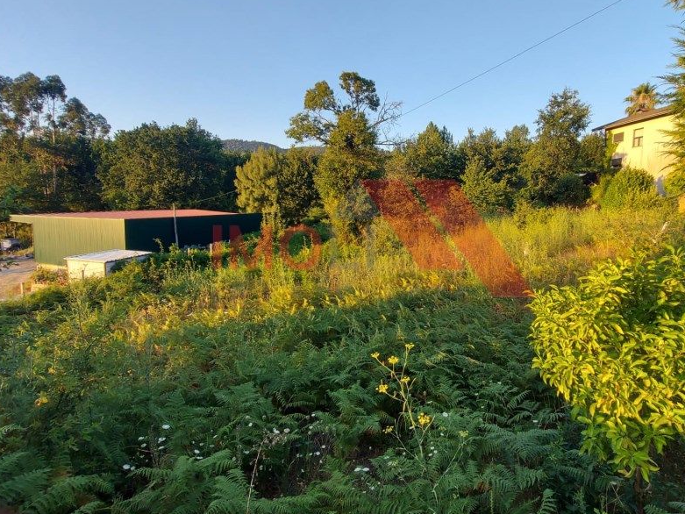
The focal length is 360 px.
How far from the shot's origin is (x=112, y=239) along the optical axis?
17.4 m

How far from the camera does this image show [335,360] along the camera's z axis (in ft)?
12.6

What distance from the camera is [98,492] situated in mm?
2441

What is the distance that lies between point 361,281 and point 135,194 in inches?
1160

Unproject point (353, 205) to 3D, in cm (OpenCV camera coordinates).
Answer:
(50, -202, 1401)

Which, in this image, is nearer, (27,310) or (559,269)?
(559,269)

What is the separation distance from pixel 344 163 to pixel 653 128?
14.6 metres

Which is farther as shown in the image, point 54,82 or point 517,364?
point 54,82

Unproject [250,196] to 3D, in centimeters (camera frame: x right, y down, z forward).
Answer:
(-529, -370, 2228)

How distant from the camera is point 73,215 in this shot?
20255 mm

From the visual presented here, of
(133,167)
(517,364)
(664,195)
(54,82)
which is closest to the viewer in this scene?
(517,364)

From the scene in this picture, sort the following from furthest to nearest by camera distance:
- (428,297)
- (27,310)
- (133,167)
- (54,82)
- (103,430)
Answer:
1. (54,82)
2. (133,167)
3. (27,310)
4. (428,297)
5. (103,430)

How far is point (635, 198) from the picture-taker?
12.1 metres

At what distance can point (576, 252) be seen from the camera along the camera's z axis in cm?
723

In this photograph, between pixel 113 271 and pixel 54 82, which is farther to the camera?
pixel 54 82

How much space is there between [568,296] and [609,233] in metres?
7.11

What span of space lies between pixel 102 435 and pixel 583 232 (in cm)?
961

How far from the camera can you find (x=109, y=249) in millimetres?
17521

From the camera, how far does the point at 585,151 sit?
1693cm

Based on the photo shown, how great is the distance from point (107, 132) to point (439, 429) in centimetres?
5619

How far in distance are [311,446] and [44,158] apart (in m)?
41.7

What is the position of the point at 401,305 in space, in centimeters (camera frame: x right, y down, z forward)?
(87, 68, 515)

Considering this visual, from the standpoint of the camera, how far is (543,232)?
839 cm
